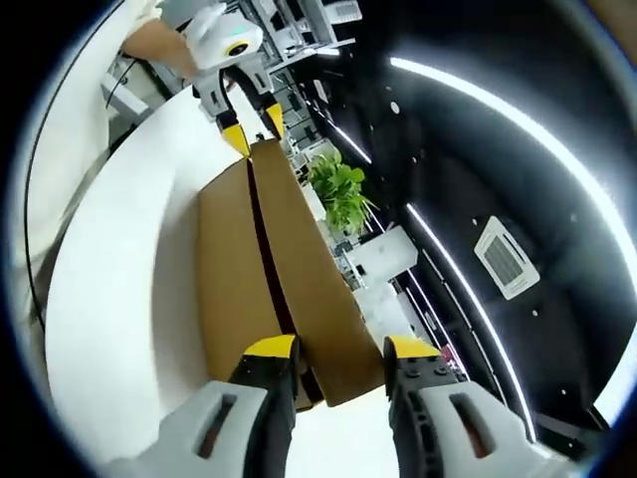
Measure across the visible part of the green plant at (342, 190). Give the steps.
True size ~ 33.7 cm
Edge pixels: (327, 156), (360, 229)
Size in pixels = sqrt((360 - 327)**2 + (229 - 156)**2) = 80 px
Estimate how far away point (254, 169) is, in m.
0.215
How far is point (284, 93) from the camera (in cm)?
451.3
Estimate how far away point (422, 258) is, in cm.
500.2
